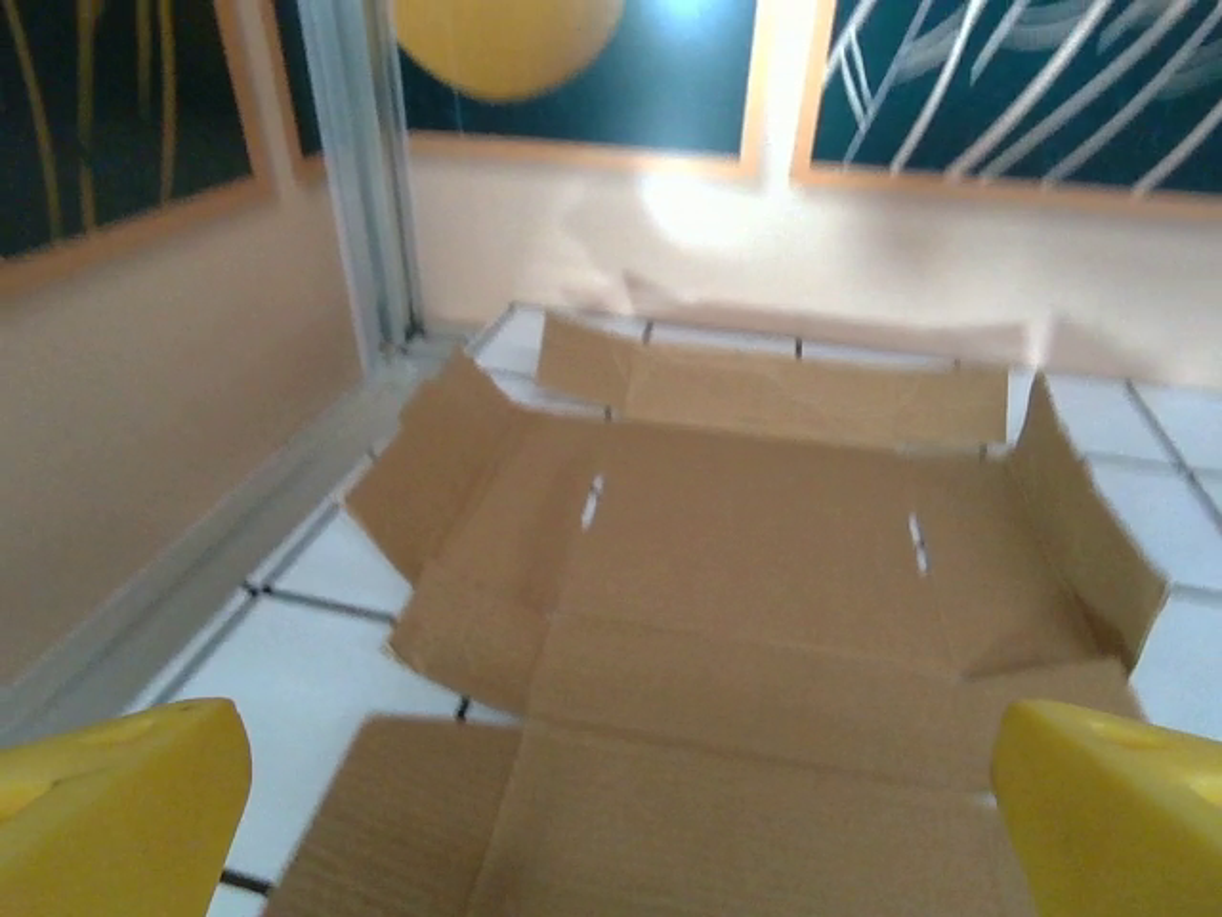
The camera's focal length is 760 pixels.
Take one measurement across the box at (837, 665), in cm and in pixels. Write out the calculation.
Real size ≈ 24.5 cm
Endpoints: (404, 615), (1132, 700)
Size in the image = √((1132 - 404)² + (700 - 615)²) = 733 px
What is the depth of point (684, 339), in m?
0.50
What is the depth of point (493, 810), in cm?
22.0
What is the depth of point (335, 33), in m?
0.43
